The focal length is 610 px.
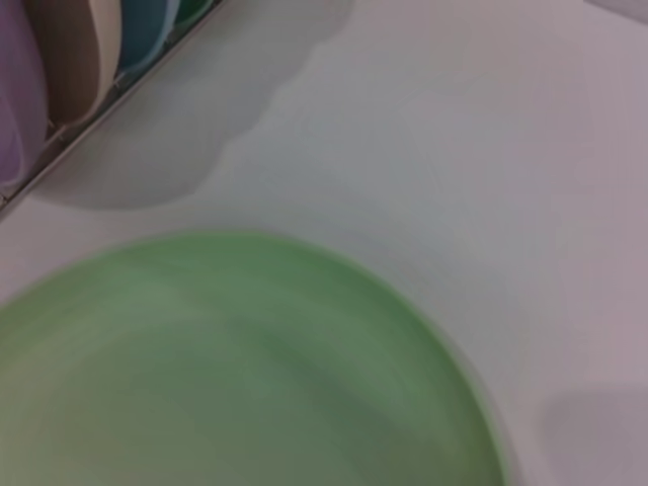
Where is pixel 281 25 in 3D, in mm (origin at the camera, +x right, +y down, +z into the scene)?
(-25, -113, 317)

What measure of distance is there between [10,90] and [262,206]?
0.103m

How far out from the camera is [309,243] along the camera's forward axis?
25.0 centimetres

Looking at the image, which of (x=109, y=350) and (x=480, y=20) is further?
(x=480, y=20)

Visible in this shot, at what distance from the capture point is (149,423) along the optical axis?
0.703ft

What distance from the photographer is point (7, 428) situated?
0.707ft

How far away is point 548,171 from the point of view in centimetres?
26.4

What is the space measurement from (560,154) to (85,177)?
20.8 centimetres

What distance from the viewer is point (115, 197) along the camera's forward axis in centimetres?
26.6

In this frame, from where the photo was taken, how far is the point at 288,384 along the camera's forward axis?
220 mm

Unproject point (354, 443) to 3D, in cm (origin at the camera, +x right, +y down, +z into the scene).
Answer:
(0.8, 6.7, 20.8)

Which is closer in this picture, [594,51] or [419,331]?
[419,331]

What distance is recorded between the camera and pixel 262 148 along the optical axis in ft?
0.909

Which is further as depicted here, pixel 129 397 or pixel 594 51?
pixel 594 51

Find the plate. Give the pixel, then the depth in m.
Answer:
(234, 366), 0.224 m

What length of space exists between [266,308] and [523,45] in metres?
0.183

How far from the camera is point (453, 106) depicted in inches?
11.21

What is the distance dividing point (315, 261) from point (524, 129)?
11.4 cm
